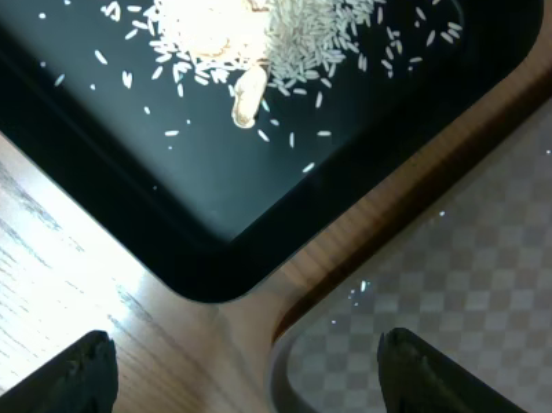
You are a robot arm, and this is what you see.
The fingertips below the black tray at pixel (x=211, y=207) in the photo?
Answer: yes
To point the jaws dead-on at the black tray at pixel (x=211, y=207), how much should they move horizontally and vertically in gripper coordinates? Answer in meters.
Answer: left by 0.016 and down by 0.031
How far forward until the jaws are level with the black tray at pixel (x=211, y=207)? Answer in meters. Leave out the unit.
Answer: 0.126
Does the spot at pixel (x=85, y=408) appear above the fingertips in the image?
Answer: no
